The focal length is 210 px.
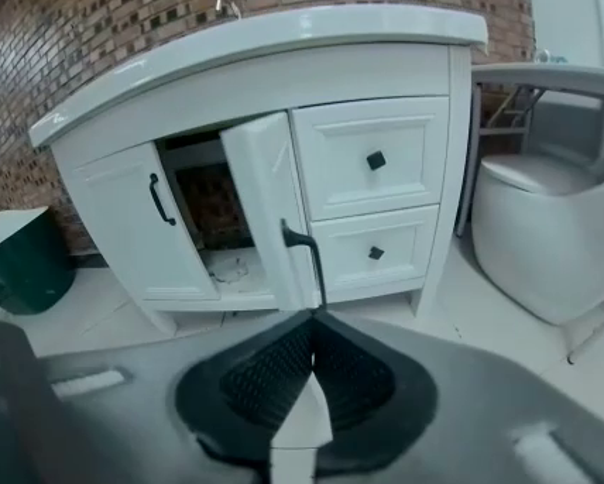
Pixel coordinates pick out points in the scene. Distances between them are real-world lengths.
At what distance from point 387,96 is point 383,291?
469 mm

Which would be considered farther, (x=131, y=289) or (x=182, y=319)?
(x=182, y=319)

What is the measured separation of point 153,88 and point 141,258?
43.1 centimetres

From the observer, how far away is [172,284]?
56.6cm

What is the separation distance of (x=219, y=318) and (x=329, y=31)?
35.51 inches

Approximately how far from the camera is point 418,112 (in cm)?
29.5

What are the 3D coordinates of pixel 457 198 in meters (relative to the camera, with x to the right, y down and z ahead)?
(0.341, -0.085, 0.397)

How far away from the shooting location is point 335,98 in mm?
290

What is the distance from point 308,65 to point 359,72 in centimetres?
8.2

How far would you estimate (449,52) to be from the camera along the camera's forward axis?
224mm

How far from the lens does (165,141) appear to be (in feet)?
1.23

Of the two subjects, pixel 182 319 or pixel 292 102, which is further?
pixel 182 319

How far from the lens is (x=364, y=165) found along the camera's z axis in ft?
1.18

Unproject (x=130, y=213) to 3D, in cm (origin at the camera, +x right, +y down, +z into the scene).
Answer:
(-40.9, -5.1, 43.8)

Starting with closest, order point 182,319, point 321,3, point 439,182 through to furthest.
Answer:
point 439,182
point 321,3
point 182,319

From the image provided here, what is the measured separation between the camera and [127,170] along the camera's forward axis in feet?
1.23

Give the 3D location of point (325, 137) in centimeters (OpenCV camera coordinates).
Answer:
(3.8, -17.4, 33.0)

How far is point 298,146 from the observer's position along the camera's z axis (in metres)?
0.34

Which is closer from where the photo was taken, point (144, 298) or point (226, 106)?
point (226, 106)

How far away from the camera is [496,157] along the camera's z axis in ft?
1.84

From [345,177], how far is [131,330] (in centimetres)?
105.3

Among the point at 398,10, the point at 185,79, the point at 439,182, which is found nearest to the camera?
the point at 398,10

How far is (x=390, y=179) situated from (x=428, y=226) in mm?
159
